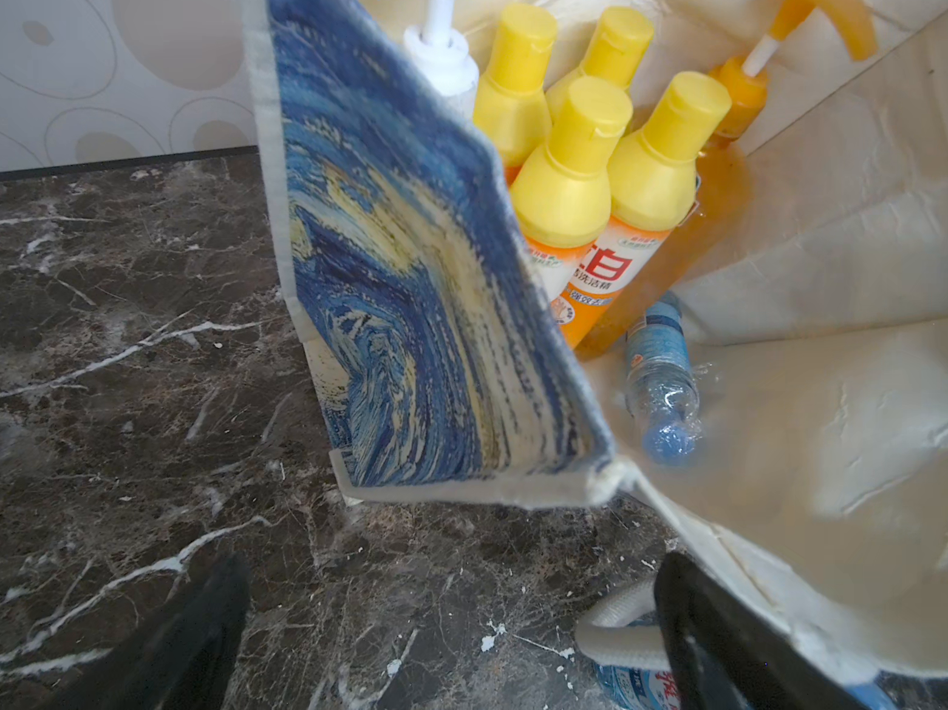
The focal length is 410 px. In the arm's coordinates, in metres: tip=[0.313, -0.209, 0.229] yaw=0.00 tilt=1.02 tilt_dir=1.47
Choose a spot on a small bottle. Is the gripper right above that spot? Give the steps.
Small bottle: pixel (659, 385)
Spot straight below the gripper: (399, 597)
Error right in the picture ≈ 0.178 m
Error up in the picture ≈ 0.125 m
Picture right, in the arm's axes = (cos(yaw), sin(yaw)) = (cos(0.00), sin(0.00)) = (1.000, 0.000)
Picture up, in the arm's axes = (-sin(yaw), cos(yaw)) = (0.000, 1.000)
Move = error right × picture right + error up × picture up = 0.178 × (1.000, 0.000) + 0.125 × (0.000, 1.000) = (0.178, 0.125) m
New position = tip + move = (0.313, -0.209) + (0.178, 0.125) = (0.491, -0.084) m
Distance to move = √(0.178² + 0.125²) = 0.218 m
Lined up (within 0.02 m)? 0.218 ≥ 0.02, so no
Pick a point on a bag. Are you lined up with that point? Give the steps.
Bag: pixel (853, 506)
Spot straight below the gripper: (399, 597)
Error right in the picture ≈ 0.217 m
Error up in the picture ≈ 0.034 m
Picture right, in the arm's axes = (cos(yaw), sin(yaw)) = (cos(0.00), sin(0.00)) = (1.000, 0.000)
Picture up, in the arm's axes = (-sin(yaw), cos(yaw)) = (0.000, 1.000)
Move = error right × picture right + error up × picture up = 0.217 × (1.000, 0.000) + 0.034 × (0.000, 1.000) = (0.217, 0.034) m
New position = tip + move = (0.313, -0.209) + (0.217, 0.034) = (0.530, -0.175) m
Distance to move = √(0.217² + 0.034²) = 0.220 m
Lined up (within 0.02 m)? 0.220 ≥ 0.02, so no
